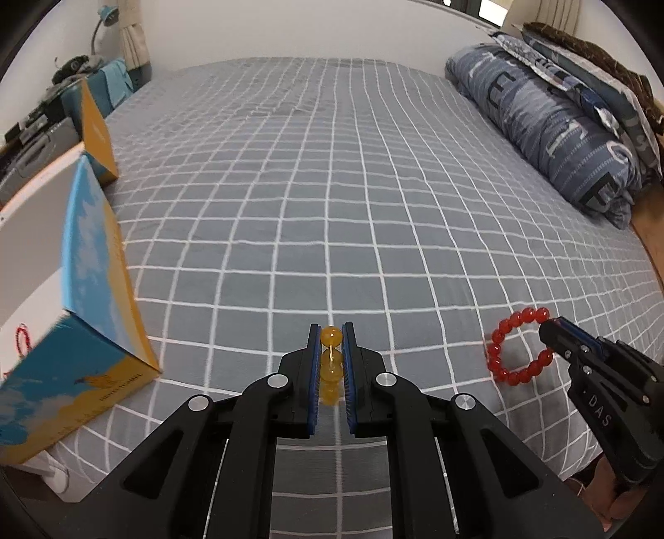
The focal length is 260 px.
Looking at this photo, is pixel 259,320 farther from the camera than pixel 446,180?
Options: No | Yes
No
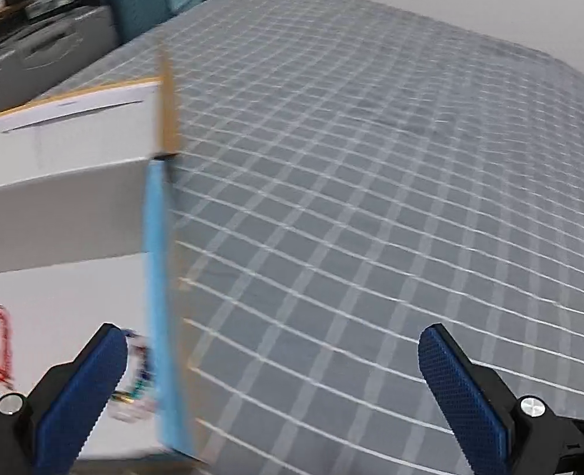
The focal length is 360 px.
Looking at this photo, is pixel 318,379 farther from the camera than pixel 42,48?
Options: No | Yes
No
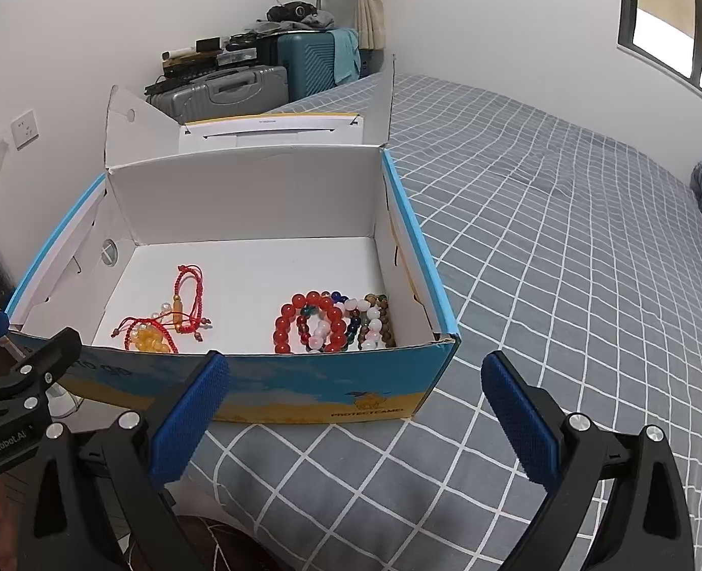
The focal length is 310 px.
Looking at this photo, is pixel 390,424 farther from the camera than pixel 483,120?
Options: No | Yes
No
